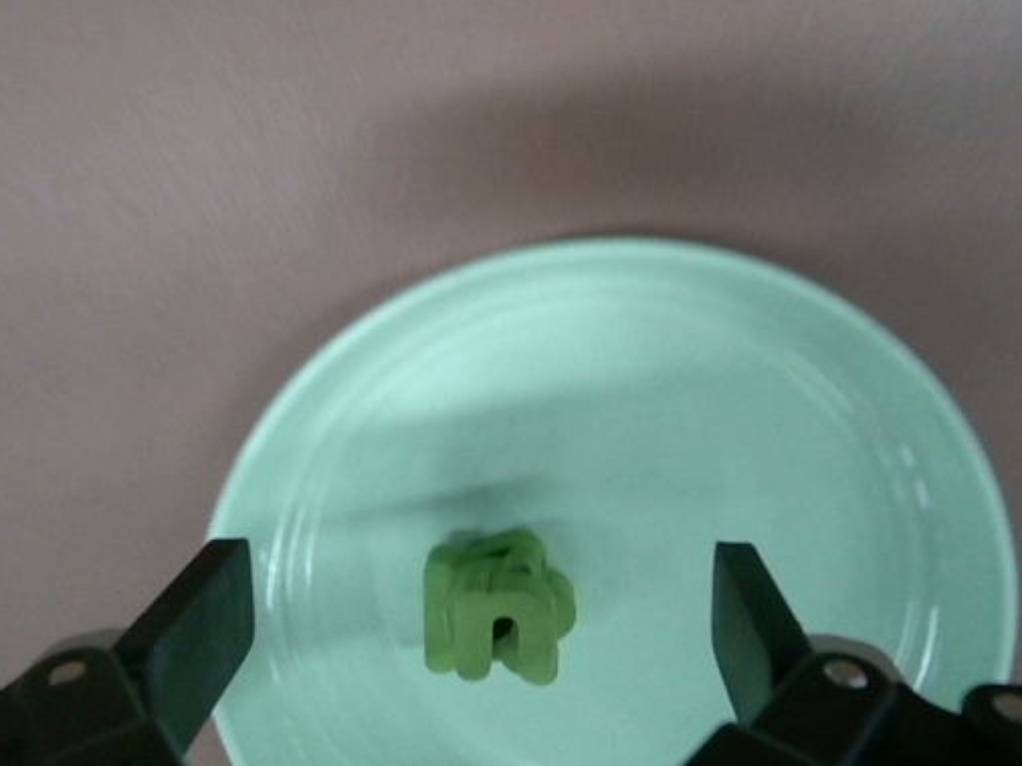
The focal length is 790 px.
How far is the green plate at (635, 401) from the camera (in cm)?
18.6
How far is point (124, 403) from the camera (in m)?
0.207
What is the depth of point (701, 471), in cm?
20.8
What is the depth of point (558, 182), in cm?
19.7
